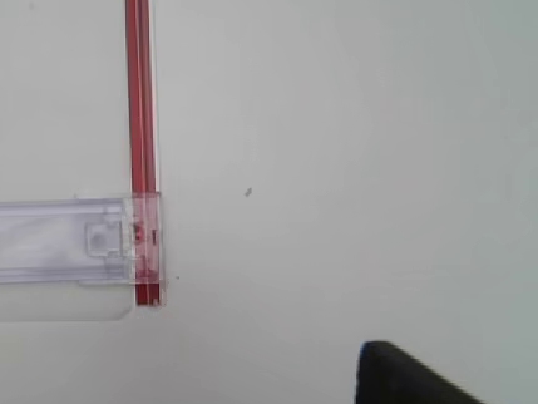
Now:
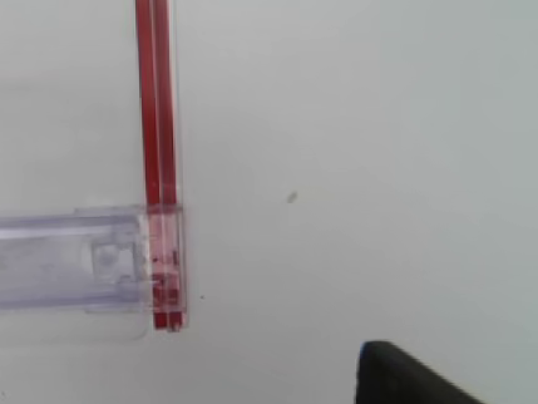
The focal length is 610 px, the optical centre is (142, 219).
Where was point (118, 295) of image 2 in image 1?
[106, 271]
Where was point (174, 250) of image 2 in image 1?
[154, 230]
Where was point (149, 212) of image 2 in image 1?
[134, 197]
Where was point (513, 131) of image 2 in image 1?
[418, 136]
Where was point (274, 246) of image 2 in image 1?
[236, 229]
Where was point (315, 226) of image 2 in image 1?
[269, 212]
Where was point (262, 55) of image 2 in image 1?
[220, 76]
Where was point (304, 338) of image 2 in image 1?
[267, 315]
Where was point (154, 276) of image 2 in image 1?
[137, 253]
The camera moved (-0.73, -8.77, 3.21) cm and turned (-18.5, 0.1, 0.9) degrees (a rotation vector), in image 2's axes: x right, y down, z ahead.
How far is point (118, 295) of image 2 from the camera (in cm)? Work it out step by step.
Same point in image 1: (106, 271)
Lens distortion: small
With the camera's turn undone = (106, 271) rotated by (18.5, -0.1, -0.9) degrees = (103, 72)
Parallax in y = 72 − 295 = -223 px
Pixels from centre = 72 − 219 = -147 px
Depth = (focal length × move down − pixels from centre × move ahead) ÷ parallax = (610 × (-8.77) − (-147) × 3.21) ÷ (-223) = (-5349.7 − (-471.87)) ÷ (-223) = -4877.83 ÷ (-223) = 21.9 cm
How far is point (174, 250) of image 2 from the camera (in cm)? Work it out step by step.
Same point in image 1: (154, 230)
Lens distortion: small
With the camera's turn undone = (154, 230) rotated by (18.5, -0.1, -0.9) degrees = (152, 27)
Parallax in y = 27 − 250 = -223 px
Pixels from centre = 27 − 219 = -192 px
Depth = (focal length × move down − pixels from centre × move ahead) ÷ parallax = (610 × (-8.77) − (-192) × 3.21) ÷ (-223) = (-5349.7 − (-616.32)) ÷ (-223) = -4733.38 ÷ (-223) = 21.2 cm
